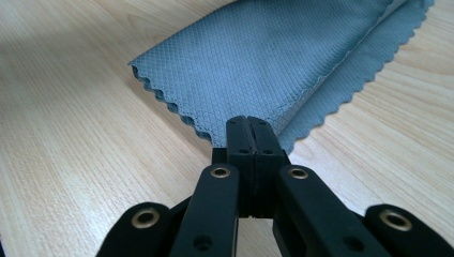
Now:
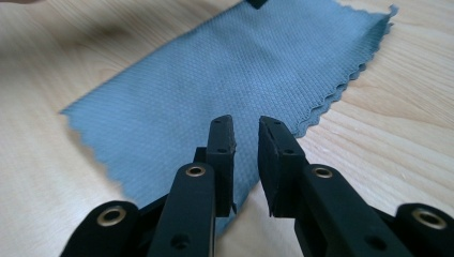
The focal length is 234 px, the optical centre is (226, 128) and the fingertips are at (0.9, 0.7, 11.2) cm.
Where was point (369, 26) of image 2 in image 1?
out of view
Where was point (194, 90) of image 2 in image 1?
[249, 49]
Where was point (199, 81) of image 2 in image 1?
[253, 42]
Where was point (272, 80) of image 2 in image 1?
[322, 44]
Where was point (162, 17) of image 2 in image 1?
out of view
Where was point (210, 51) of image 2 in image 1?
[261, 17]
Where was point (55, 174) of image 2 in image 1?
[122, 120]
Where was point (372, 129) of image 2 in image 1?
[428, 85]
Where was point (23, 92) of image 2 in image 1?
[81, 54]
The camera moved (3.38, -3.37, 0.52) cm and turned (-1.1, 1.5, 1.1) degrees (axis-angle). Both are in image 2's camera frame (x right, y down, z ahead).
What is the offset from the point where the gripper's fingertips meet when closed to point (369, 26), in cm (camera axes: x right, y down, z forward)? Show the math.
In image 1: out of view, so can't triangulate
Depth: about 20.5 cm
Right of the camera = (x - centre x) * depth / focal length = (369 - 226) * 20.5 / 234 = 12.5 cm
Down from the camera = (y - centre y) * depth / focal length = (26 - 128) * 20.5 / 234 = -8.9 cm
From the fingertips = (right, down, depth) - fingertips = (12.5, -8.9, 20.5) - (0.9, 0.7, 11.2) = (11.6, -9.6, 9.3) cm
If I closed now, would that point be between the fingertips? no
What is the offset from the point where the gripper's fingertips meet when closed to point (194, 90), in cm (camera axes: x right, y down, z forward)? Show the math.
In image 1: (249, 49)
Lens distortion: small
With the camera's turn undone = (249, 49) rotated by (1.1, -1.5, -1.1) degrees = (241, 44)
Parallax in x = 241 - 194 = 47 px
Pixels from centre = 241 - 226 = 15 px
Depth = (focal length * move right - pixels from centre * move ahead) / parallax = (234 * 3.38 - 15 * 0.52) / 47 = (790.92 - 7.8) / 47 = 783.12 / 47 = 16.7 cm
Right of the camera = (x - centre x) * depth / focal length = (194 - 226) * 16.7 / 234 = -2.3 cm
Down from the camera = (y - centre y) * depth / focal length = (90 - 128) * 16.7 / 234 = -2.7 cm
From the fingertips = (right, down, depth) - fingertips = (-2.3, -2.7, 16.7) - (0.9, 0.7, 11.2) = (-3.2, -3.4, 5.5) cm
If I closed now, would that point be between the fingertips? no
